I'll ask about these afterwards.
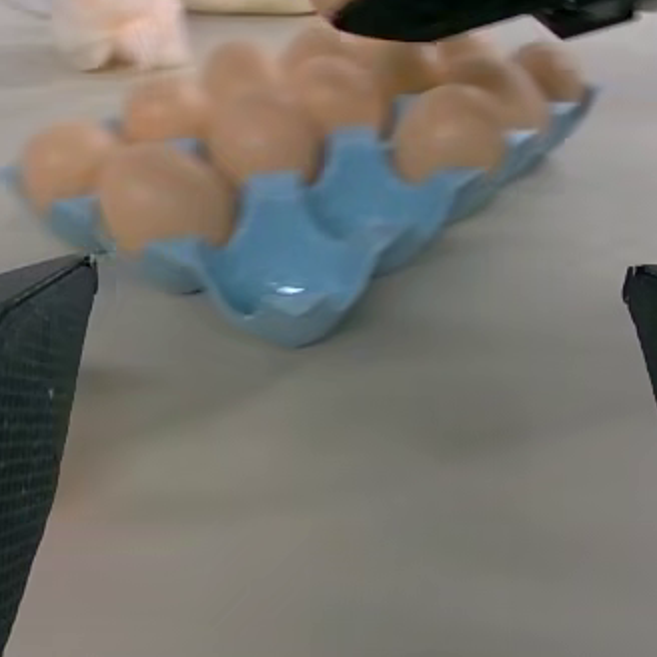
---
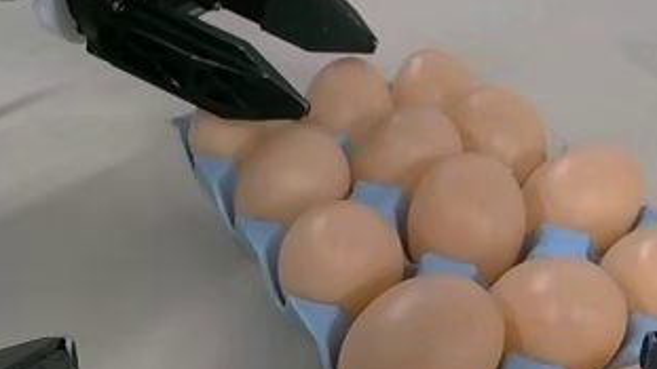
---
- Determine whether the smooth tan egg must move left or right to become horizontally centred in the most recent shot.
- left
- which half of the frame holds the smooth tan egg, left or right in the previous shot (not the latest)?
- left
